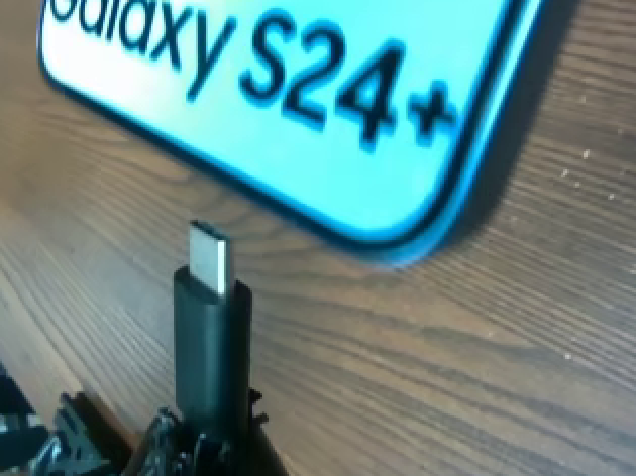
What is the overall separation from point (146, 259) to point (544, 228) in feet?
0.958

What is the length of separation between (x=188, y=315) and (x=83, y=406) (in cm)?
46.3

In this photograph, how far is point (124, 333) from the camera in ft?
1.594

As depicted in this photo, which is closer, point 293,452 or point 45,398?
point 293,452

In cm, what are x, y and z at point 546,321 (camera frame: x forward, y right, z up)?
(28.3, 9.1, -3.4)

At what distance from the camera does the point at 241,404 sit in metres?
0.087

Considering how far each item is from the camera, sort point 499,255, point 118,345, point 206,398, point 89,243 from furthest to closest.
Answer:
1. point 89,243
2. point 118,345
3. point 499,255
4. point 206,398

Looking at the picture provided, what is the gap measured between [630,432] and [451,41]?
0.183m

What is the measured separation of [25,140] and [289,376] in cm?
43.4

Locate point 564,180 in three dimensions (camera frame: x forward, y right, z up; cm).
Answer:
(28.4, 9.9, 2.4)

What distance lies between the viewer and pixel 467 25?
1.033 ft

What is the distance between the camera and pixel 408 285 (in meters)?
0.327

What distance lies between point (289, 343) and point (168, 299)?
119mm

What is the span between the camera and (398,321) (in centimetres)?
32.9

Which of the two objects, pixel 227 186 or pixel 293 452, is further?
pixel 227 186

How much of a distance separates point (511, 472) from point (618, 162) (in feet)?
0.435

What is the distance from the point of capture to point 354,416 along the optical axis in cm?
34.0

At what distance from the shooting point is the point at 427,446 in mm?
313

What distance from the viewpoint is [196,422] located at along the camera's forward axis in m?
0.085

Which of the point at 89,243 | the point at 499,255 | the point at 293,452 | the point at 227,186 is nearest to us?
the point at 499,255

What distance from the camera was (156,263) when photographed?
1.530 feet

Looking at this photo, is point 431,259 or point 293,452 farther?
point 293,452

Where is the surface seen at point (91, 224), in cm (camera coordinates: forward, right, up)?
(53.5, -19.2, 1.1)
